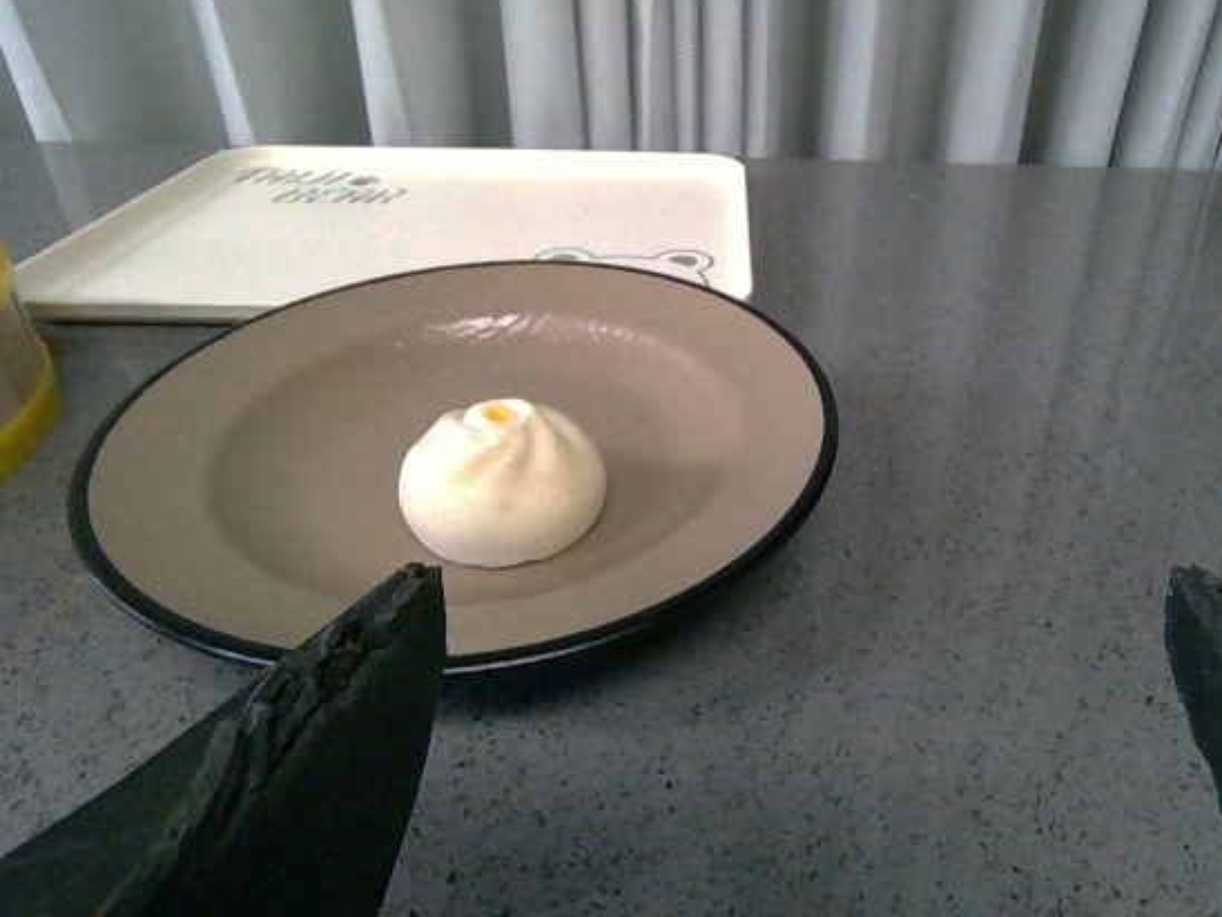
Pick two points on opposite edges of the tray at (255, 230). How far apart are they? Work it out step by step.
Real size ≈ 39.5 cm
Edges: (62, 242), (745, 211)
Size in the image = √((745 - 62)² + (242 - 211)²) = 684 px
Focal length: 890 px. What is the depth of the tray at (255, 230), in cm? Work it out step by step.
Depth = focal length · real size / size in the image = 890 · 39.5 / 684 = 51.4 cm
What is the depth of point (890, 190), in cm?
64.1
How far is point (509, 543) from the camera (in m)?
0.242
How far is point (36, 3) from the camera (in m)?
0.653
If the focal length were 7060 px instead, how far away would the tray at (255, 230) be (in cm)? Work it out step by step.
Depth = focal length · real size / size in the image = 7060 · 39.5 / 684 = 407.7 cm
